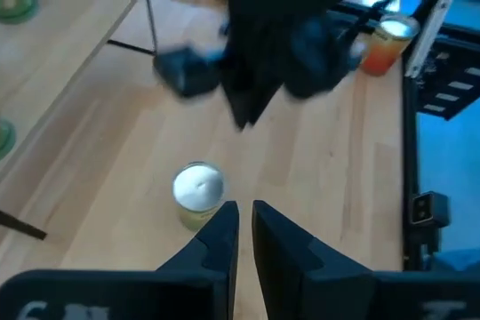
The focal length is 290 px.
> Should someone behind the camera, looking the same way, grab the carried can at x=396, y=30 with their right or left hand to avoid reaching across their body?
right
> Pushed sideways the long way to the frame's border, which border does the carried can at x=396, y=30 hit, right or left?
left
